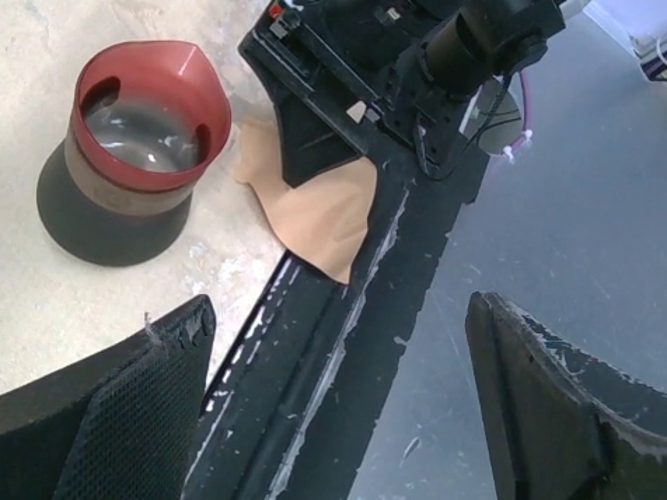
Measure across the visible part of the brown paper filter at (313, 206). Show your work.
True size ≈ 10.4 cm
Edges: (235, 179), (366, 225)
Apparent size = sqrt((366 - 235)^2 + (225 - 179)^2) = 139 px
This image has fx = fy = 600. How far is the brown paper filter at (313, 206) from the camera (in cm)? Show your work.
Distance from the camera = focal length * true size / apparent size = 600 * 10.4 / 139 = 44.9 cm
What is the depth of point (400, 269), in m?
0.475
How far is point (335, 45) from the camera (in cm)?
36.2
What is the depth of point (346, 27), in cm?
35.7
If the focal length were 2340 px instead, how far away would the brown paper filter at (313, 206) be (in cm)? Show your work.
Distance from the camera = focal length * true size / apparent size = 2340 * 10.4 / 139 = 175.1 cm
